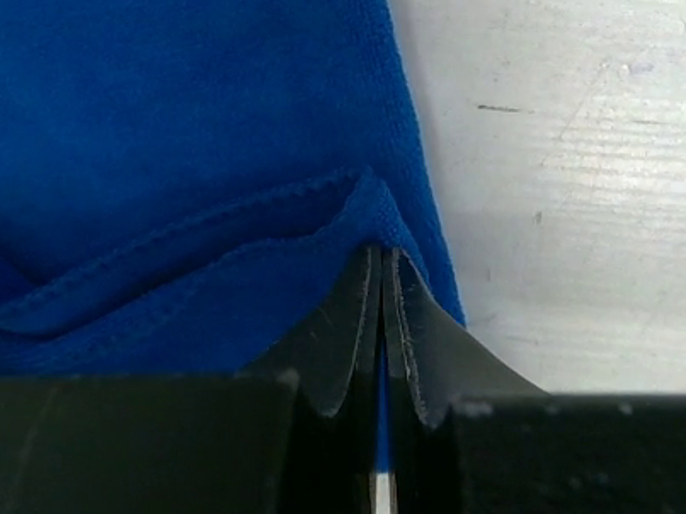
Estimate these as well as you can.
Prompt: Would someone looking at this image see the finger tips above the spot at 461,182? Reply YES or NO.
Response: NO.

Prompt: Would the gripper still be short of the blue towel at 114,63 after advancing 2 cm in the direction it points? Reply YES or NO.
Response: YES.

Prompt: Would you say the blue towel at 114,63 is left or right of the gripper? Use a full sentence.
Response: To grasp the blue towel at 114,63, the jaws have to slide left.

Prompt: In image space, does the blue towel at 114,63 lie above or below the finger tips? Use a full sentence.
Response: The blue towel at 114,63 appears above the finger tips in the frame.

